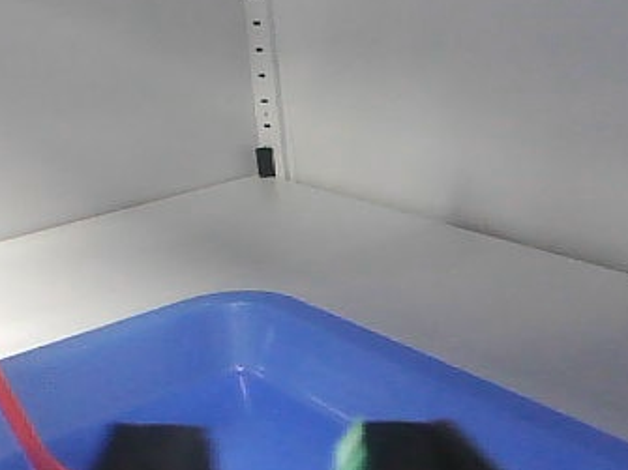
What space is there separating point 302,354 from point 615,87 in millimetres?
219

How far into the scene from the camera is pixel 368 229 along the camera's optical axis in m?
0.590

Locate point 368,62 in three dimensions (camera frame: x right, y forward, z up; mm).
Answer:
(35, 614, 114)

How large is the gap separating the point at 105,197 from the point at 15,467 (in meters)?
0.353

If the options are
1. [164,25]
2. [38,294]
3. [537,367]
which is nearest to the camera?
[537,367]

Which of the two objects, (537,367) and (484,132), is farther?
(484,132)

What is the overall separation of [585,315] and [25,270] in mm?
326

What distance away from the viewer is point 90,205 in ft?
2.172

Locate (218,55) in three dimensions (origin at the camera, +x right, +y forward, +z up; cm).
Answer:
(-7.2, 69.6, 13.5)

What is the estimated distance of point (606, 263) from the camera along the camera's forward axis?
501 mm

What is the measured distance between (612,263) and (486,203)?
3.48 inches

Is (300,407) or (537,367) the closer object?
(300,407)

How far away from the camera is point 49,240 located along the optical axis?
61.9cm

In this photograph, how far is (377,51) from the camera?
603mm

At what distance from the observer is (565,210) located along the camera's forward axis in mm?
514

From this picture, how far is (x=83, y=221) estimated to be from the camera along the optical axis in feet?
2.136

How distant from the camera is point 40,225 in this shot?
2.107 ft

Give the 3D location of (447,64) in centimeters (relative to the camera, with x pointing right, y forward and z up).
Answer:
(7.9, 55.8, 10.2)

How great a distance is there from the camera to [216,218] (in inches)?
25.09

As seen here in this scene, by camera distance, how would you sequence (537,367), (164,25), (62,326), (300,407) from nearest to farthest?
(300,407), (537,367), (62,326), (164,25)

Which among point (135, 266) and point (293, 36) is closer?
point (135, 266)

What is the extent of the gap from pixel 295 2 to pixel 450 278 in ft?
0.856

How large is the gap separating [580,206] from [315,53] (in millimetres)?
234
